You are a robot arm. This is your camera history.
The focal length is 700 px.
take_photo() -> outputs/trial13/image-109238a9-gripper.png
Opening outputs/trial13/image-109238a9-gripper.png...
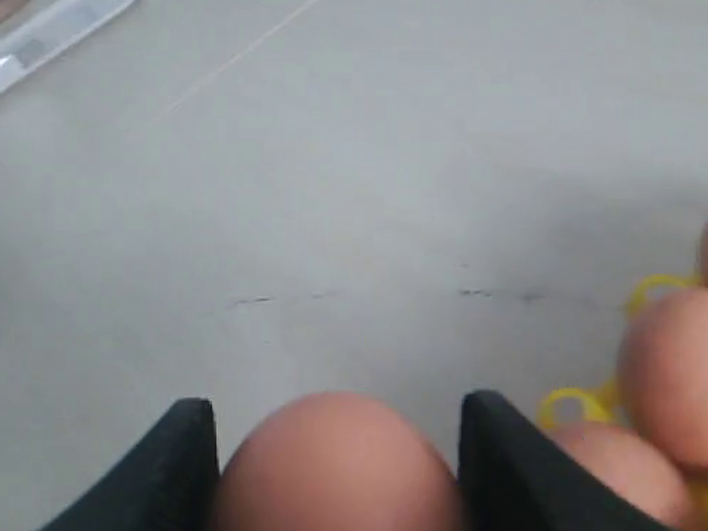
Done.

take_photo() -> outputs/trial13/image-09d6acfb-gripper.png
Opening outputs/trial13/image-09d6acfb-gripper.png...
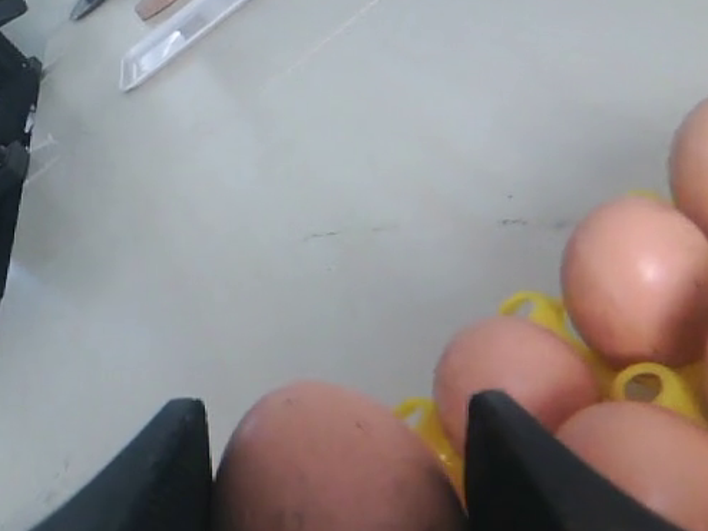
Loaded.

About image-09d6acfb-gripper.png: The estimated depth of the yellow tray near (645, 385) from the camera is 19 centimetres.
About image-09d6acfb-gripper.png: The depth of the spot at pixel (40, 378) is 49 centimetres.
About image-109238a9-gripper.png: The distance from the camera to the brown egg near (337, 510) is 9 centimetres.
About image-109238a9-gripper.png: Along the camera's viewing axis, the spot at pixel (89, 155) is 58 centimetres out.
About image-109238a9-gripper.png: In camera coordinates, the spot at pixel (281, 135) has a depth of 47 centimetres.
